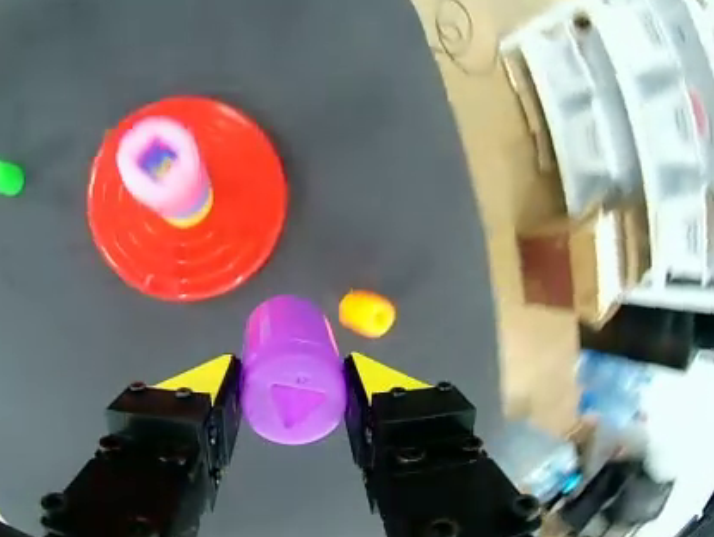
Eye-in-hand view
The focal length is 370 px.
* **depth at the point at (615, 283):** 115.0 cm
* **sensor-to-purple cylinder @ (293, 370) distance:** 9.5 cm
* **far object the point at (55, 107) vs the point at (558, 429):** The point at (558, 429)
* **closer: the orange cylinder @ (369, 314) or the point at (427, 467):** The point at (427, 467)
* **further back: the point at (346, 455) or the point at (486, 30):** The point at (486, 30)
